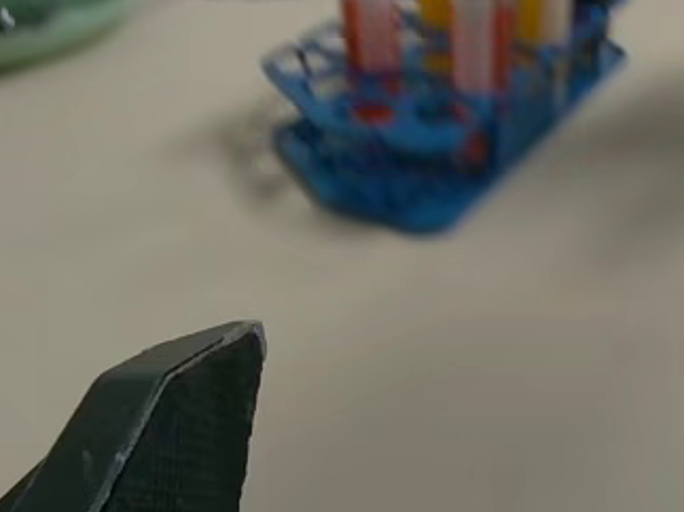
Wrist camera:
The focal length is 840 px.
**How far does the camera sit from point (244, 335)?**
Roughly 99 millimeters

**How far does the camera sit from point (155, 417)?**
Roughly 74 millimeters

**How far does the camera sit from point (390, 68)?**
Roughly 414 millimeters

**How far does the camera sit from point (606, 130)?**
Roughly 441 millimeters

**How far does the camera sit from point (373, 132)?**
Roughly 362 millimeters

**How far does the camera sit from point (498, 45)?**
Roughly 379 millimeters

